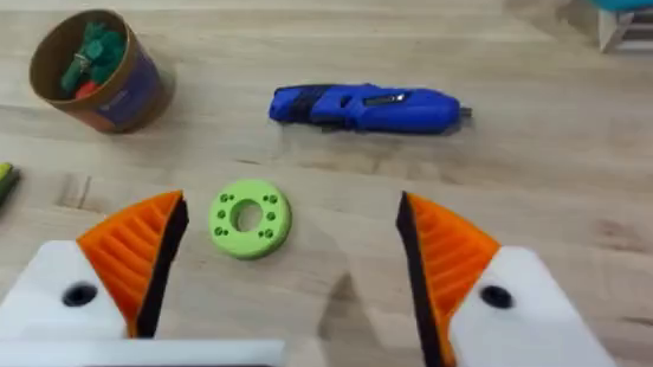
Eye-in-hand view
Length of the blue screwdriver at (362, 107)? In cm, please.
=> ~21.9 cm.
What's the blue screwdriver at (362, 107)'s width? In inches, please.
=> ~2.0 in.
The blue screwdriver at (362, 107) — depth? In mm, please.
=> ~461 mm.
